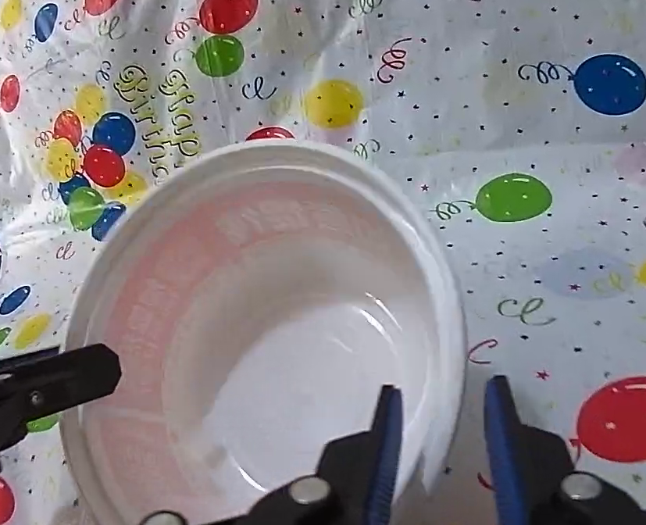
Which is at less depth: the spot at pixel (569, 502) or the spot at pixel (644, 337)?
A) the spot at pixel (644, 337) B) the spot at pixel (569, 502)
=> B)
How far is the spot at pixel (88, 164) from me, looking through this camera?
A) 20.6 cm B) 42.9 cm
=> B)
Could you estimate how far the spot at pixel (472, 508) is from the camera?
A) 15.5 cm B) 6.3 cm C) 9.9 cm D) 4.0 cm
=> A)
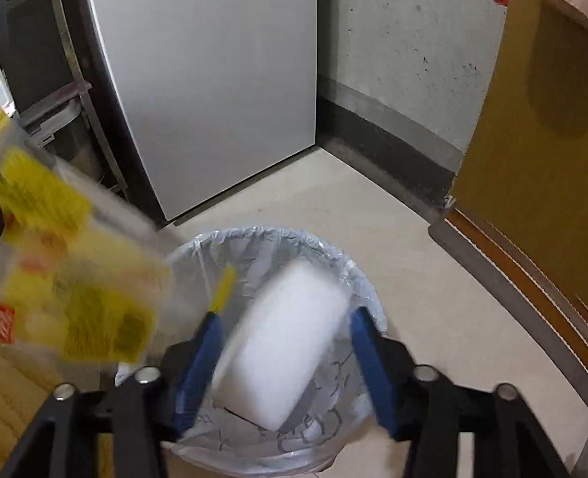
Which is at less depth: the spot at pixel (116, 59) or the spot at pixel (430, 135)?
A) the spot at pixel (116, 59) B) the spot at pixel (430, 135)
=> A)
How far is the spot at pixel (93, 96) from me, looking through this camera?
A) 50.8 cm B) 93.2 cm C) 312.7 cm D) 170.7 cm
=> A)
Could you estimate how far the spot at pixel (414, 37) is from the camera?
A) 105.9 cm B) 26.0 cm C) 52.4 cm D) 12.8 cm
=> C)
